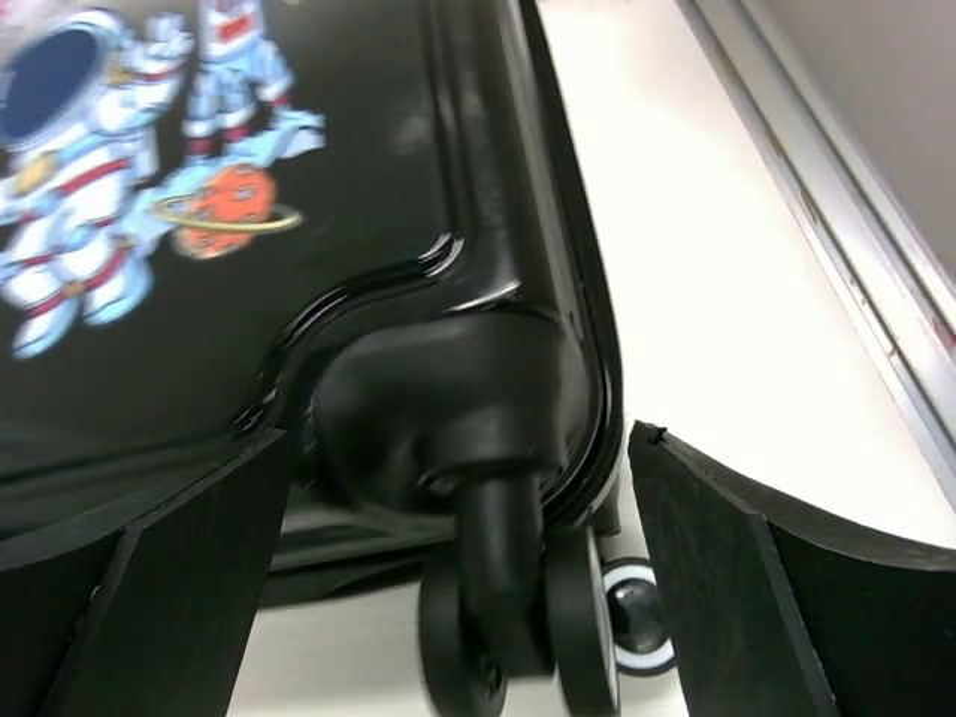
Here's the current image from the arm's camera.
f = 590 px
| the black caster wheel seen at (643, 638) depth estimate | 27.0 cm. |
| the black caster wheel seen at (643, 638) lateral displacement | 8.0 cm to the right. |
